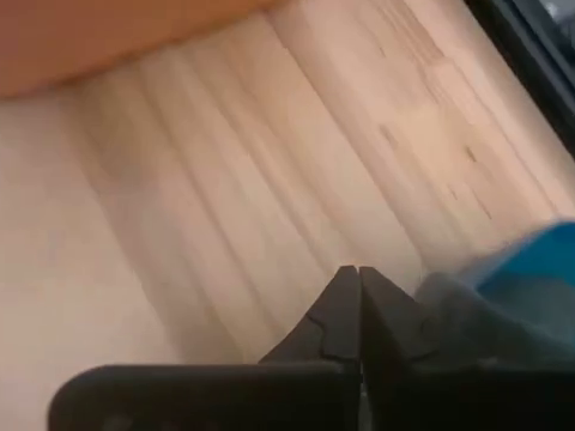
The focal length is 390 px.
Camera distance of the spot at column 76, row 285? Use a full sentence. The depth of the spot at column 76, row 285 is 0.214 metres.
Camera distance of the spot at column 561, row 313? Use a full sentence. The depth of the spot at column 561, row 313 is 0.210 metres.
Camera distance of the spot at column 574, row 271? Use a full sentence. The depth of the spot at column 574, row 271 is 0.226 metres.
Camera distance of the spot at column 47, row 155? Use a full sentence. The depth of the spot at column 47, row 155 is 0.228 metres.
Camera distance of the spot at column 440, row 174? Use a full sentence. The depth of the spot at column 440, row 174 is 0.238 metres.
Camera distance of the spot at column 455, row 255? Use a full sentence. The depth of the spot at column 455, row 255 is 0.228 metres.
